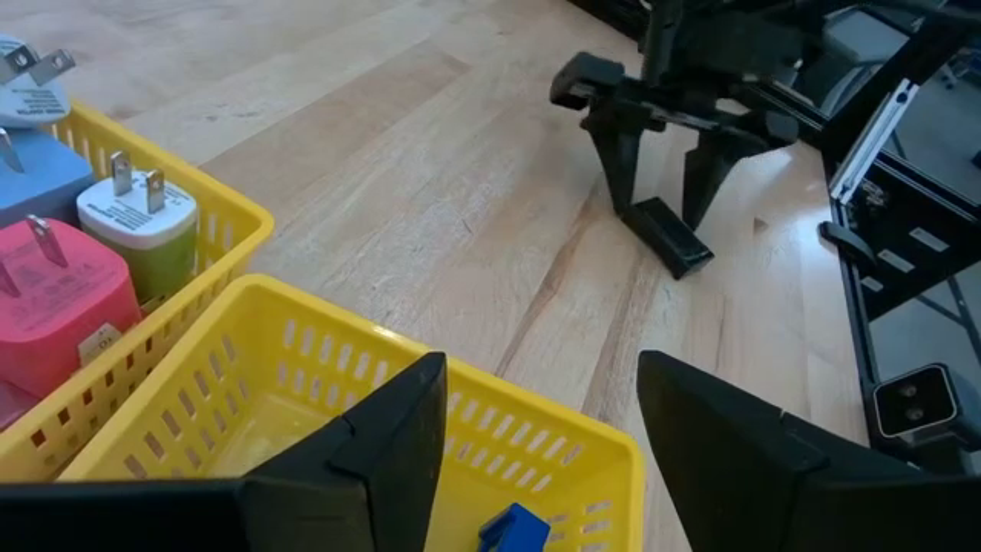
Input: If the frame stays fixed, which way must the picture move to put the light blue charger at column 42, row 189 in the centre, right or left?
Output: right
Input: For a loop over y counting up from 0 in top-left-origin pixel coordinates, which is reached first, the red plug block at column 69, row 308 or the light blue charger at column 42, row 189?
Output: the light blue charger
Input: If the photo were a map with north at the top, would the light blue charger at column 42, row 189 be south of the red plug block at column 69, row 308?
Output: no
